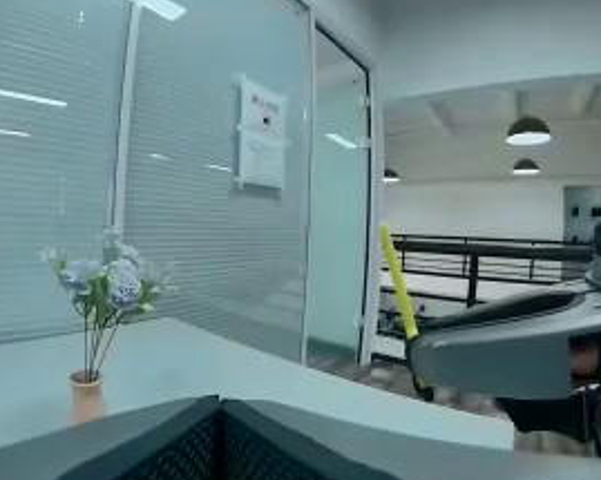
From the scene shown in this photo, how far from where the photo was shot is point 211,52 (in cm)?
120.2

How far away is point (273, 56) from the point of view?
5.045ft

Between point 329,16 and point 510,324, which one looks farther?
point 329,16

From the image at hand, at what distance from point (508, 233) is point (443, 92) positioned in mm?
3279

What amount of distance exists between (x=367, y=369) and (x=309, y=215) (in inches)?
57.56

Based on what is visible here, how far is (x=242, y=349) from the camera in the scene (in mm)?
866

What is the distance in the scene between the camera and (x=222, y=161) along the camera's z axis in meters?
1.289

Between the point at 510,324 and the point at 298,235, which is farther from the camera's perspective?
the point at 298,235

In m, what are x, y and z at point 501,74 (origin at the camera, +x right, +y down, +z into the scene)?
(1.540, -1.192, 2.265)

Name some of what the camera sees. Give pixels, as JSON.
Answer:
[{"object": "knife", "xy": [396, 289]}]

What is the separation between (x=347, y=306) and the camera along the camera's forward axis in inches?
97.97

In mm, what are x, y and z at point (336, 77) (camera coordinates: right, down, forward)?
(276, -1122, 2217)

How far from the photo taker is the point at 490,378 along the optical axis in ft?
0.452

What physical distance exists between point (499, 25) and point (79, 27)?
284.5 centimetres

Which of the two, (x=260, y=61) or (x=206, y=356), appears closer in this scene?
(x=206, y=356)

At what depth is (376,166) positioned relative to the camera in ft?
8.895

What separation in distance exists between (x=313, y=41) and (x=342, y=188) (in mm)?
974

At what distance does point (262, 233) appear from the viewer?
4.980ft
